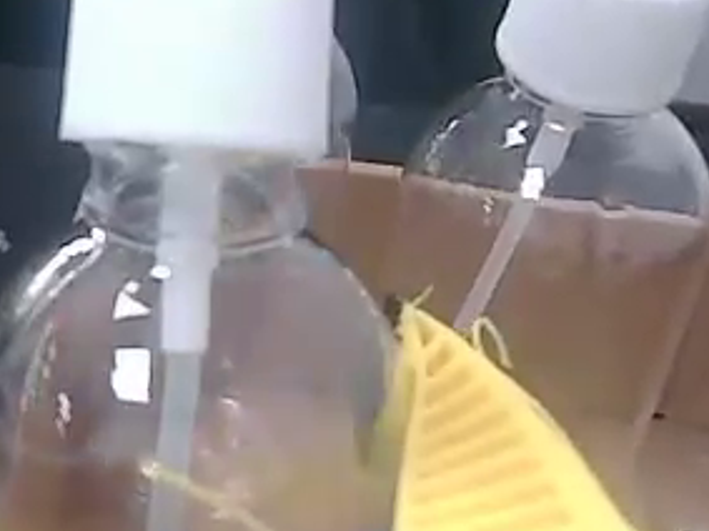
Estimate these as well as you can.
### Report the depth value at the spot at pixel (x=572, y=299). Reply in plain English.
16.8cm or so.

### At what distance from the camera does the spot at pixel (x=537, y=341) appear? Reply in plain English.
17.3cm, roughly.

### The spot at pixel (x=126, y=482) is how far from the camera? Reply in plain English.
It's 10.4cm away.

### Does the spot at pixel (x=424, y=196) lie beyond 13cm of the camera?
Yes

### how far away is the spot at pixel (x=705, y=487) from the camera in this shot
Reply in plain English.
Looks like 24.7cm.

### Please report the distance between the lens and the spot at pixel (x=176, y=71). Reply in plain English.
Somewhere near 9.7cm.

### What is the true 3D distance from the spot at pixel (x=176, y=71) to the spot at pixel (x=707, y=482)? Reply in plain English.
My estimate is 18.2cm.

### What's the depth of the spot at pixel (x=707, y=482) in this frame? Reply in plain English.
The spot at pixel (x=707, y=482) sits about 24.8cm away.

